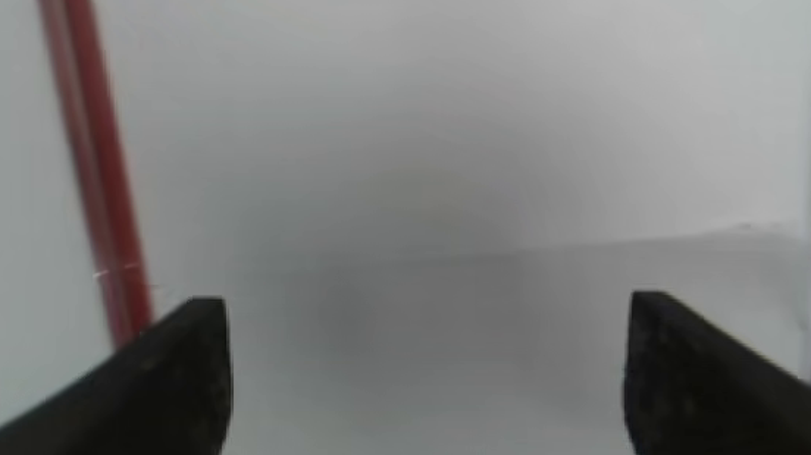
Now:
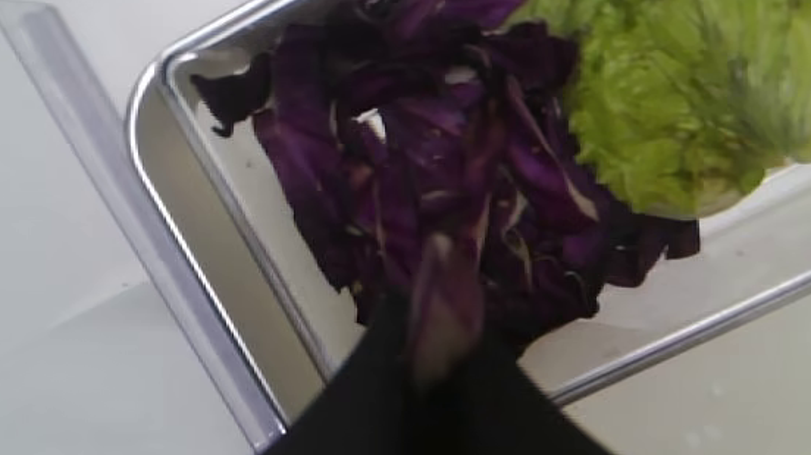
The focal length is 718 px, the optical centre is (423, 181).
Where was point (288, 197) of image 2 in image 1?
out of view
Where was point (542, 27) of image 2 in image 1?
out of view
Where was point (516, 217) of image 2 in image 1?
out of view
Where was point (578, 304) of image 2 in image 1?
out of view
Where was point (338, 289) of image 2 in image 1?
out of view
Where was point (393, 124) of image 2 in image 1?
out of view
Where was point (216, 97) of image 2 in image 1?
out of view
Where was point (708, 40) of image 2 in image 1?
out of view
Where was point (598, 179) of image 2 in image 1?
out of view
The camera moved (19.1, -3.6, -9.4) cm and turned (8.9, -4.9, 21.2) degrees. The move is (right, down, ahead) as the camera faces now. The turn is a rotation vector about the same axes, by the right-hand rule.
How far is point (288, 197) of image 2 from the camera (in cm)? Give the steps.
In image 1: out of view, so can't triangulate
Depth by eye ~ 21.0 cm
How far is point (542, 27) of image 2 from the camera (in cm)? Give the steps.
In image 1: out of view, so can't triangulate
Depth by eye ~ 20.7 cm
